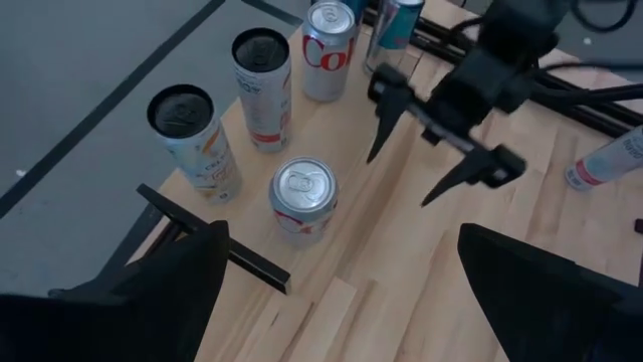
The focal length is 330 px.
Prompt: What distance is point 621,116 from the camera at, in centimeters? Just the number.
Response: 68.6

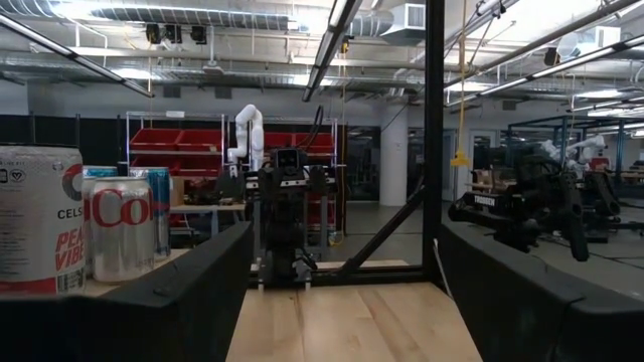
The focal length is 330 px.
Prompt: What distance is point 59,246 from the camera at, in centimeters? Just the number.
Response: 26.6

